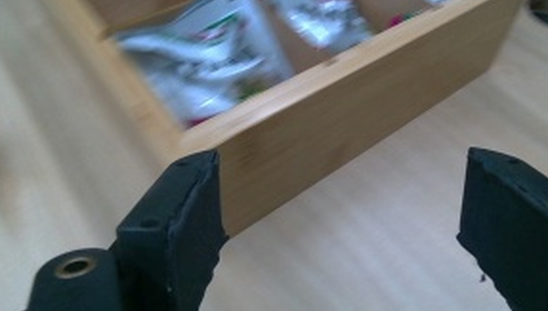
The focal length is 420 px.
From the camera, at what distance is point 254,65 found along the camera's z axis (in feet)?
0.62

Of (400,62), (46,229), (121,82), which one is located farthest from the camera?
(46,229)

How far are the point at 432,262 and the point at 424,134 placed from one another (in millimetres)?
81

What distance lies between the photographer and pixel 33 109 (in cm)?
26.2

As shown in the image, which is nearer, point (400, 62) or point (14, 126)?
point (400, 62)

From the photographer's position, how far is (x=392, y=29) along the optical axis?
187mm

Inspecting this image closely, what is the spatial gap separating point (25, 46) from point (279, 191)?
217 mm

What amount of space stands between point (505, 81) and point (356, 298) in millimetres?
187

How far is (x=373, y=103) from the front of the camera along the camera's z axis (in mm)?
204

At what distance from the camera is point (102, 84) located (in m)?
0.27

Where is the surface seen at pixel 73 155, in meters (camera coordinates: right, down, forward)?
(-0.111, 0.000, 0.241)

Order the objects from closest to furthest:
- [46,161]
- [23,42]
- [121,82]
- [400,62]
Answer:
[121,82]
[400,62]
[46,161]
[23,42]

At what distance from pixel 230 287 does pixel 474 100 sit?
192mm

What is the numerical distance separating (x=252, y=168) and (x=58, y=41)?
0.21 metres

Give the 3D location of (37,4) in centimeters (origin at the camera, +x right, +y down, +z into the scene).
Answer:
(-17.9, -11.5, 32.6)

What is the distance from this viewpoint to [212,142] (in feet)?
0.50

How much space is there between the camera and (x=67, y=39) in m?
0.30

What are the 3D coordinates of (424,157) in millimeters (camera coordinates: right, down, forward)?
(88, 1, 236)

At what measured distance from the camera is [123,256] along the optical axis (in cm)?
6.8

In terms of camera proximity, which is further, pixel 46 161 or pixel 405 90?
pixel 46 161

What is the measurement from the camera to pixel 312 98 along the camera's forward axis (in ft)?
0.55

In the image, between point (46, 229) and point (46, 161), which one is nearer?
point (46, 229)

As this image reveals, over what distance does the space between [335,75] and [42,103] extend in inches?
7.53
